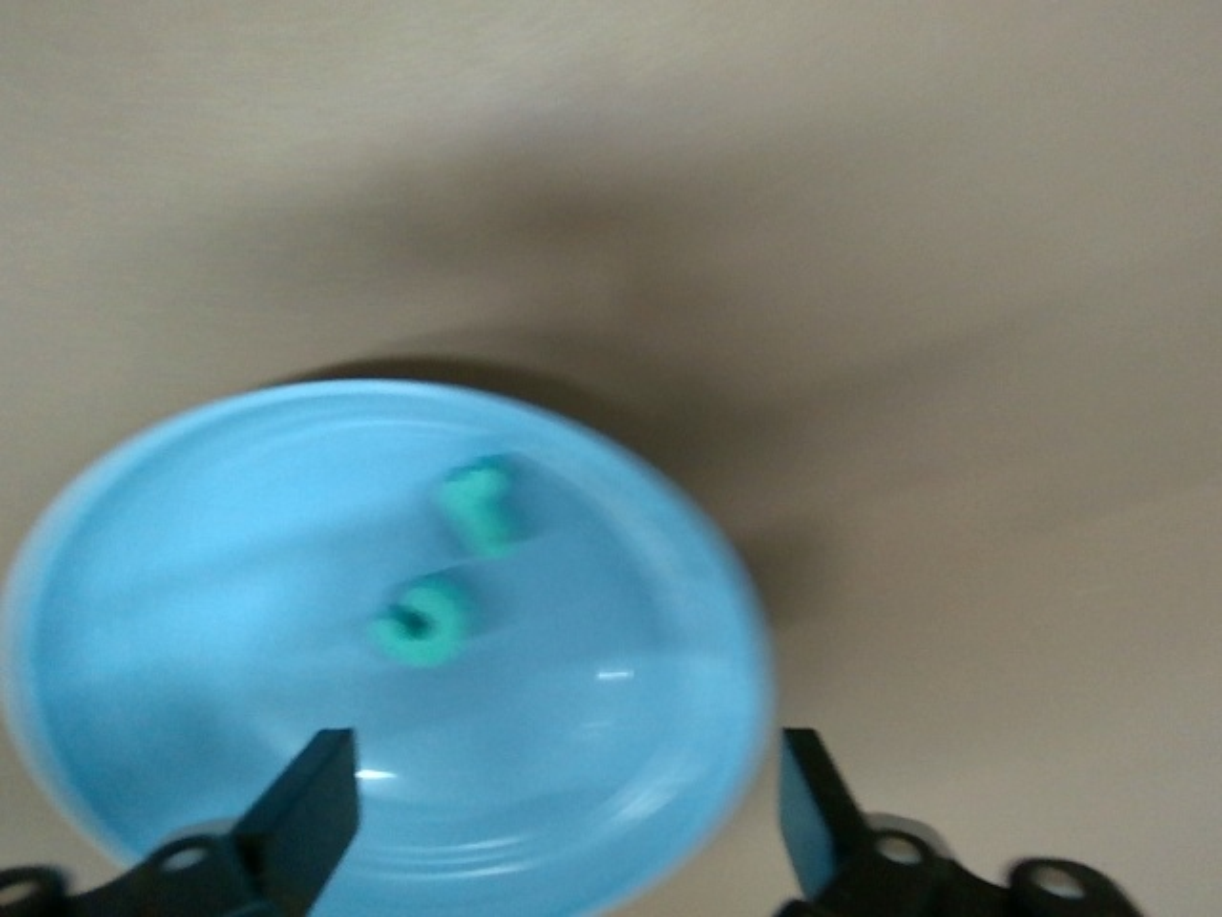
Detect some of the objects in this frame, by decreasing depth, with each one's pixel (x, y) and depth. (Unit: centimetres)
- small teal plastic object: [548, 667], 22.5 cm
- small teal plastic object: [476, 499], 19.4 cm

